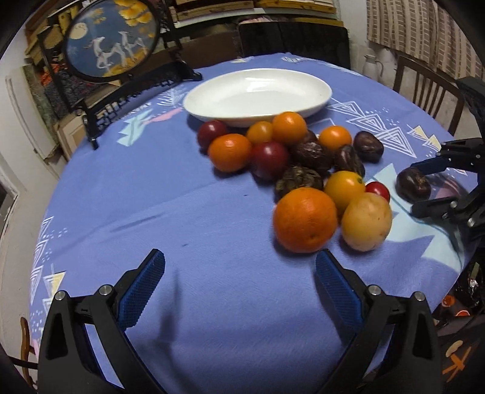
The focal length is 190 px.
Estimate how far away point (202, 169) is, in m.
0.209
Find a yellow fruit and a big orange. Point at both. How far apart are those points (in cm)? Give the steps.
Yellow fruit: pixel (367, 221), depth ≈ 9.9 cm
Big orange: pixel (305, 220), depth ≈ 10.6 cm
Gap in the image plane ≈ 4.2 cm
Depth gap = 10.6 − 9.9 = 0.7 cm
Straight-line distance = √(gap in the image plane² + depth gap²) = √(4.2² + 0.7²) = 4.3 cm
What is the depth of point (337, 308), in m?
0.075
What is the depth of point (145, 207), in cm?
18.8
